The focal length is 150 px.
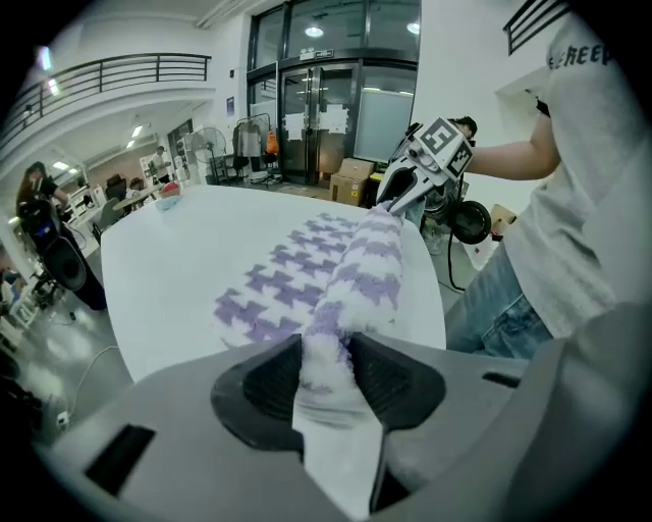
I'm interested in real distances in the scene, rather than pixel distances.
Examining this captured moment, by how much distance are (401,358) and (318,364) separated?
5.6 centimetres

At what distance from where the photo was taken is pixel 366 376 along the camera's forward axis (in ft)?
0.262

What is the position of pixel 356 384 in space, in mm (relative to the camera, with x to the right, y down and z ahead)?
(19, 81, 88)

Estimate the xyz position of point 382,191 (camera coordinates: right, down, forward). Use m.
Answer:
(0.116, -0.153, 0.301)

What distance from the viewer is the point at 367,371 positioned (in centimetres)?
7.9

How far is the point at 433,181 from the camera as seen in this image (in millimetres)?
219

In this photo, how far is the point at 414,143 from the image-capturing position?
0.223 meters

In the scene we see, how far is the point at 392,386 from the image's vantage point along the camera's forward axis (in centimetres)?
5.7

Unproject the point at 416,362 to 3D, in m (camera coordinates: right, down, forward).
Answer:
(0.037, 0.041, 0.053)

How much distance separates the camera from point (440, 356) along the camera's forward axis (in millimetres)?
54

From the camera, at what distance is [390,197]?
307mm

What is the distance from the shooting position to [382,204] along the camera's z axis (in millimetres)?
298

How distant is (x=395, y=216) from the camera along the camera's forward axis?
288 millimetres
